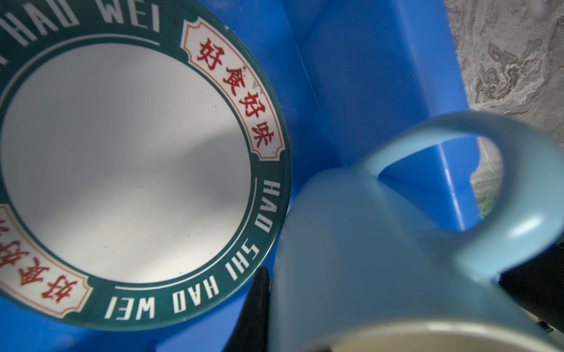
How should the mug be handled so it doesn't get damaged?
Hold it securely by the handle or body and set it down gently, without knocking it against the plate.

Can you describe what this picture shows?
A pale blue mug is close to the camera, in front of a blue plastic container. A white plate with a dark green rim and red Chinese characters lies in the container. A grey, marbled surface shows at the upper right.

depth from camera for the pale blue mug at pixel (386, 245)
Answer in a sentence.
The pale blue mug at pixel (386, 245) sits about 6.0 centimetres away.

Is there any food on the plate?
No, the part of the plate in view is empty.

